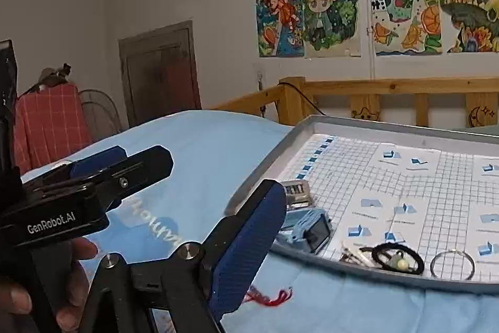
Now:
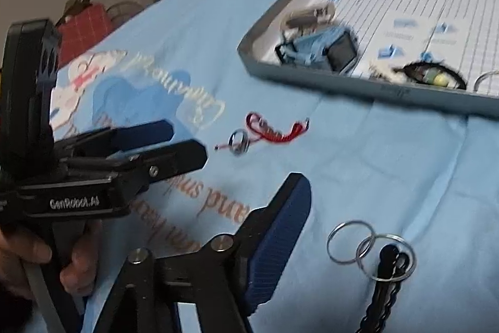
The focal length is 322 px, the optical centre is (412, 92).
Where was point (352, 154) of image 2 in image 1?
[332, 322]
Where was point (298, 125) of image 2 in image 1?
[283, 292]
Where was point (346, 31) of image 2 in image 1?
[322, 214]
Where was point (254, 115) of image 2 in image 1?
hidden
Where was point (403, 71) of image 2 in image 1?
[370, 251]
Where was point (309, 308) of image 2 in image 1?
out of view
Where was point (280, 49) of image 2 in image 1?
hidden
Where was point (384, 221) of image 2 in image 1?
out of view
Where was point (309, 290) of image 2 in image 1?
out of view
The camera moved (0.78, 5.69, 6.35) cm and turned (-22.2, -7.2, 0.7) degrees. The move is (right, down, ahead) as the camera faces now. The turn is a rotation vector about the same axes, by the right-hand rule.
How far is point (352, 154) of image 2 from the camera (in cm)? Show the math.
In image 1: (332, 322)
Lens distortion: too large to triangulate
Depth by eye ≈ 22.7 cm
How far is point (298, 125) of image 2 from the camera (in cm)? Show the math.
In image 1: (283, 292)
Lens distortion: too large to triangulate
Depth by eye ≈ 25.8 cm
